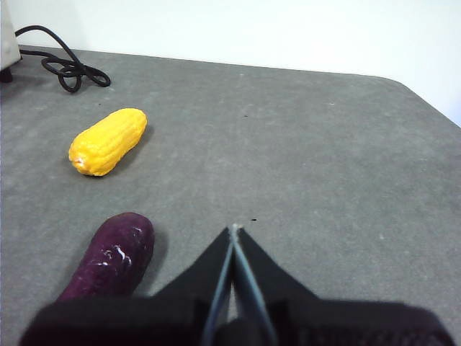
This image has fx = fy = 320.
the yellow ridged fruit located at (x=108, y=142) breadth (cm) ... 4
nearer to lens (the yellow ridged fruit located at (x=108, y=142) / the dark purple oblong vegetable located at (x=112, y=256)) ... dark purple oblong vegetable
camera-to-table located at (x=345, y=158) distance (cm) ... 43
